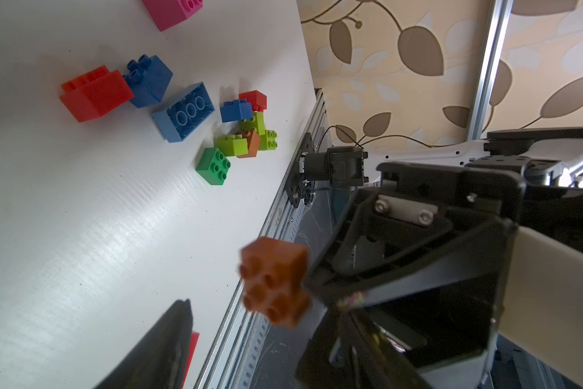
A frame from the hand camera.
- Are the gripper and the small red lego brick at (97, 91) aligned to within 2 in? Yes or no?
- no
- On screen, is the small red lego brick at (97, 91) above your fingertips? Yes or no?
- yes
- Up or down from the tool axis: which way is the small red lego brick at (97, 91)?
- up
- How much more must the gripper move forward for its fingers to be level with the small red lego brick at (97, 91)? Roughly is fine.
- around 10 cm
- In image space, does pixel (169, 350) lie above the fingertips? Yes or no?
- no
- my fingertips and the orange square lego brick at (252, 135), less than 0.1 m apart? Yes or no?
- no
